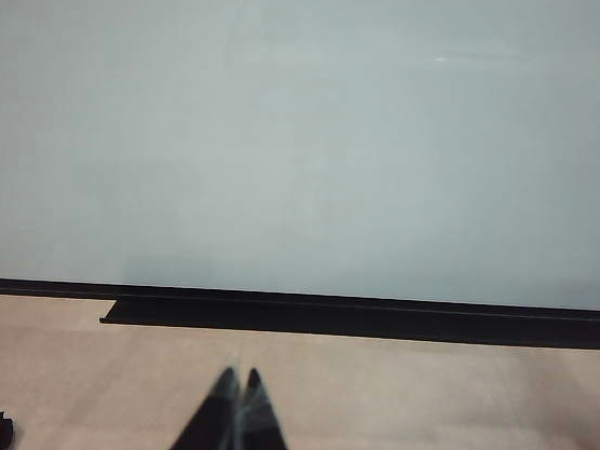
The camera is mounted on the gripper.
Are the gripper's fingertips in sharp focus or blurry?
Blurry

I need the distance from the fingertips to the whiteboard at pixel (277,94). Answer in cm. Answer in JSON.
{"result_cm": 44.8}

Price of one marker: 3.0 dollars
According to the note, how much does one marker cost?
3.0 dollars

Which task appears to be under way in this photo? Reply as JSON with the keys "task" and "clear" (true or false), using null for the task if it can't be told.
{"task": null, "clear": false}

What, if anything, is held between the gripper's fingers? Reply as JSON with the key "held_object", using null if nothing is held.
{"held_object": null}

